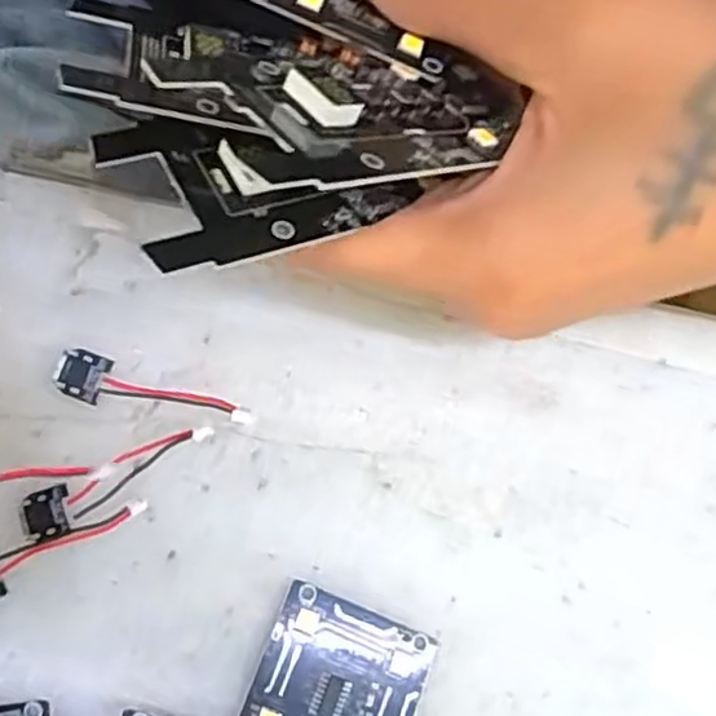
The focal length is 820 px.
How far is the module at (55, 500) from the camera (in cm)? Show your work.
Edges: (21, 519), (213, 434)
Physical span ≈ 5.2 cm
Span in the image = sqrt((213 - 21)^2 + (519 - 434)^2) = 210 px
Distance = focal length * physical span / span in the image = 820 * 5.2 / 210 = 20.3 cm
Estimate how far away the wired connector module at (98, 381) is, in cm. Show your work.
Edges: (60, 356), (251, 423)
Physical span ≈ 5.1 cm
Span in the image = sqrt((251 - 60)^2 + (423 - 356)^2) = 202 px
Distance = focal length * physical span / span in the image = 820 * 5.1 / 202 = 20.7 cm
